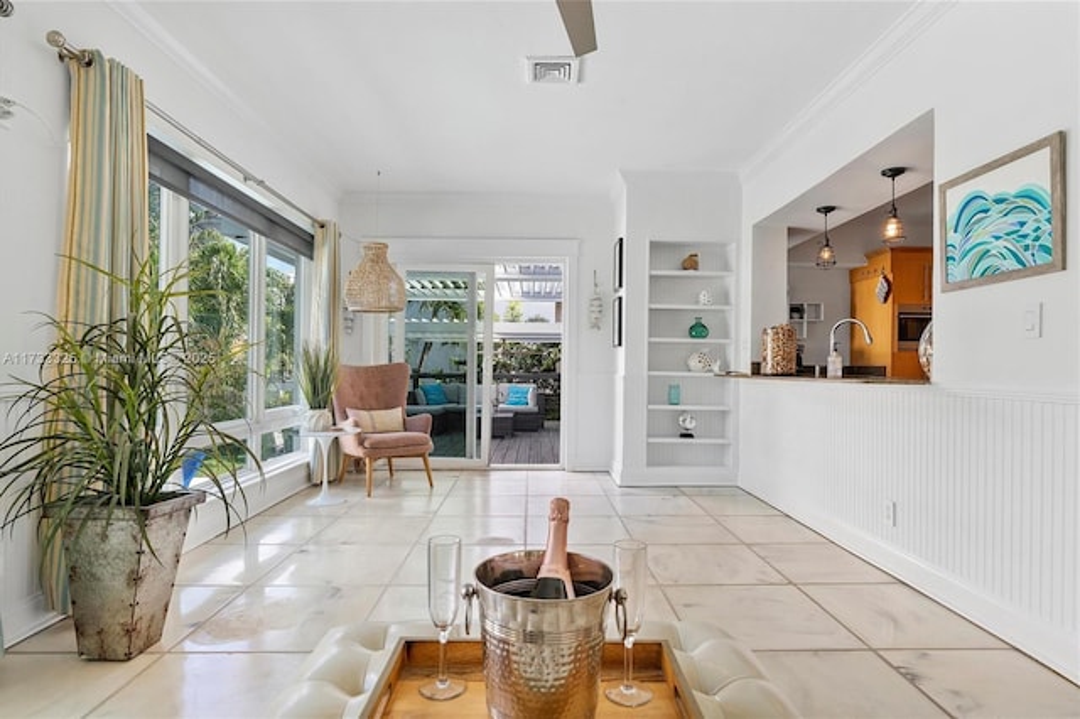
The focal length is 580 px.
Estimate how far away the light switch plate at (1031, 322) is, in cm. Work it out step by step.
Endpoints: (1034, 302), (1033, 338)
Actual size ~ 12.9 cm
Size in pixels = sqrt((1034 - 1033)**2 + (338 - 302)**2) = 36 px
Depth = focal length * actual size / size in pixels = 580 * 12.9 / 36 = 207.8 cm
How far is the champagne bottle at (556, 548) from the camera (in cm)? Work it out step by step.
Endpoints: (553, 498), (553, 599)
Actual size ~ 16.6 cm
Size in pixels = 599 - 498 = 101 px
Depth = focal length * actual size / size in pixels = 580 * 16.6 / 101 = 95.3 cm
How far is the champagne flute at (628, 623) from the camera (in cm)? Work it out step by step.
Endpoints: (629, 539), (628, 708)
Actual size ~ 30.6 cm
Size in pixels = sqrt((629 - 628)**2 + (708 - 539)**2) = 169 px
Depth = focal length * actual size / size in pixels = 580 * 30.6 / 169 = 105.0 cm
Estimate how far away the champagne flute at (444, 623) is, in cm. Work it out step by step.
Endpoints: (443, 534), (442, 700)
Actual size ~ 30.6 cm
Size in pixels = sqrt((443 - 442)**2 + (700 - 534)**2) = 166 px
Depth = focal length * actual size / size in pixels = 580 * 30.6 / 166 = 106.9 cm
